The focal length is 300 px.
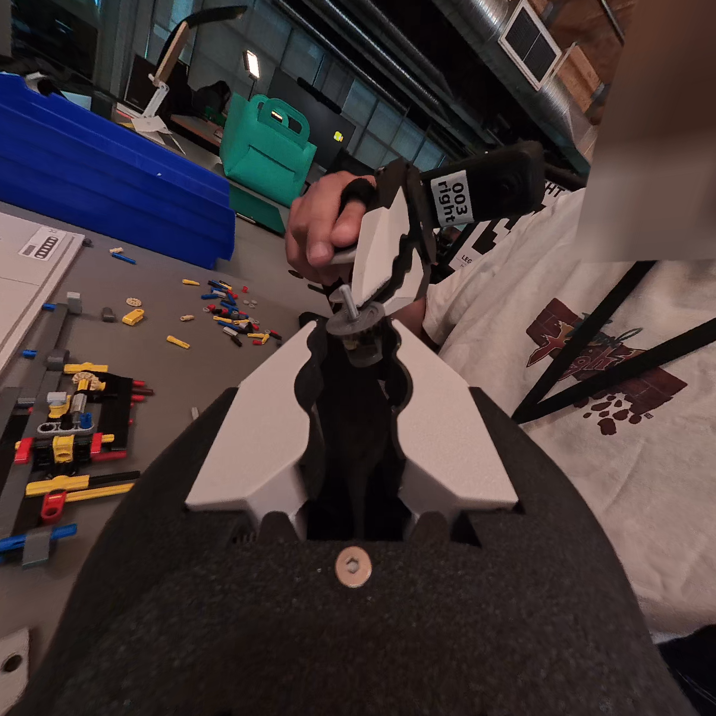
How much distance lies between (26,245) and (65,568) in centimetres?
32.7

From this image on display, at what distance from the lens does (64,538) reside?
153mm

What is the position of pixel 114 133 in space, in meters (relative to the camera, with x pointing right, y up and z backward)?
(-0.386, 0.355, -0.475)

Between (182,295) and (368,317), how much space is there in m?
0.33

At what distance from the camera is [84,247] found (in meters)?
0.35

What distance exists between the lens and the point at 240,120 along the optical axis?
3.514 feet

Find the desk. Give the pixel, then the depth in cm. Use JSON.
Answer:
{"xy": [174, 368], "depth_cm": 27.7}

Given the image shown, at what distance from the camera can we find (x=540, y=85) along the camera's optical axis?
10.027ft

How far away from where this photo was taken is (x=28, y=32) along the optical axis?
3.73 metres

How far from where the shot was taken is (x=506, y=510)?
6.3 cm

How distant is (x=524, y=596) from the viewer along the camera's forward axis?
46mm

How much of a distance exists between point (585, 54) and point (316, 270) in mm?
5372

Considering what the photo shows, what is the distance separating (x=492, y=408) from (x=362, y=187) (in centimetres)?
16.1

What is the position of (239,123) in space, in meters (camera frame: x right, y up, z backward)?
(-0.427, 0.840, -1.079)

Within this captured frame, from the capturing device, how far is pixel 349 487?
0.807 feet

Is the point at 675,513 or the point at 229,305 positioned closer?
the point at 675,513

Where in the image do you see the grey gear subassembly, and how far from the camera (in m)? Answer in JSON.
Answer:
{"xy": [354, 325], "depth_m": 0.135}

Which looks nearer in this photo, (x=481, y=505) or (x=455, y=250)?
(x=481, y=505)

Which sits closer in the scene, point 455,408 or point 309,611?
point 309,611
